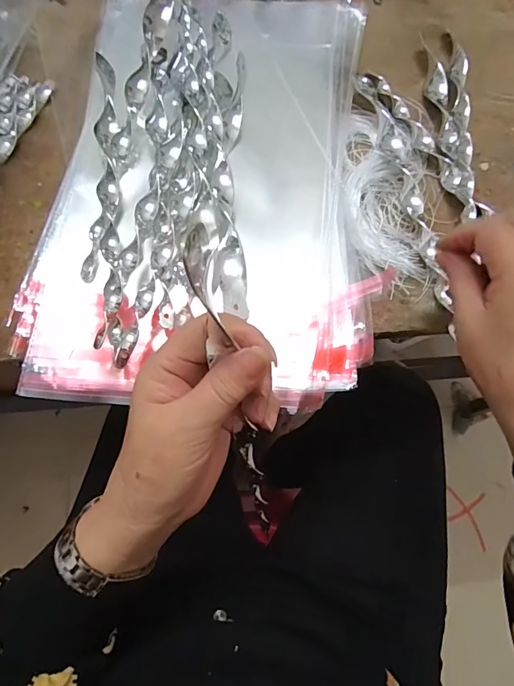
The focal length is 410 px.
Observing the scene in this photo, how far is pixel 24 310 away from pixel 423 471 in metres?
0.424

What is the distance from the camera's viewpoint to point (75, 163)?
1.164 feet

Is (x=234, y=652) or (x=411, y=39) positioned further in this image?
(x=411, y=39)

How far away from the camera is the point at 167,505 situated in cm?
20.9

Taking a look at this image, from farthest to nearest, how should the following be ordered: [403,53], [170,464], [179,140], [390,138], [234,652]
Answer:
[403,53], [390,138], [179,140], [234,652], [170,464]

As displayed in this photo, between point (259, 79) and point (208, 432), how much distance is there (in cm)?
36.2

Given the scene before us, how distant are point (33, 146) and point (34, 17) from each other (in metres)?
0.151

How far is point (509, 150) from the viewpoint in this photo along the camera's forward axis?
40.4cm

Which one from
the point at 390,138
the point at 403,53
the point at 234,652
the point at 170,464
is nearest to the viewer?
the point at 170,464

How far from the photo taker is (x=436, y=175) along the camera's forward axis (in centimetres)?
38.6

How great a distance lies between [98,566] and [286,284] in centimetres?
22.2

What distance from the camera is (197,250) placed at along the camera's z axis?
324 millimetres

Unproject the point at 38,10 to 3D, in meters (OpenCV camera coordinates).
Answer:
(-0.224, -0.340, 0.423)

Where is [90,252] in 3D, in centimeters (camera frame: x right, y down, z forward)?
(-13.2, -7.2, 32.6)

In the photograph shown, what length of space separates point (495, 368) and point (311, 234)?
0.174 m

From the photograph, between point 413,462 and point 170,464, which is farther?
point 413,462

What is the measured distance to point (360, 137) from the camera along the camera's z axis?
1.298ft

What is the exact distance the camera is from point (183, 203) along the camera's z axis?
325 mm

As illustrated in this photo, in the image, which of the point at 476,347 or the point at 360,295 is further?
the point at 360,295

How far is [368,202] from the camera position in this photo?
366mm

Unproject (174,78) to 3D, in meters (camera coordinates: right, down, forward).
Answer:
(-0.076, -0.244, 0.381)

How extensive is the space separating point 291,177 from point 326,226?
0.057 metres

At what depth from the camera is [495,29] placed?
47.3 centimetres
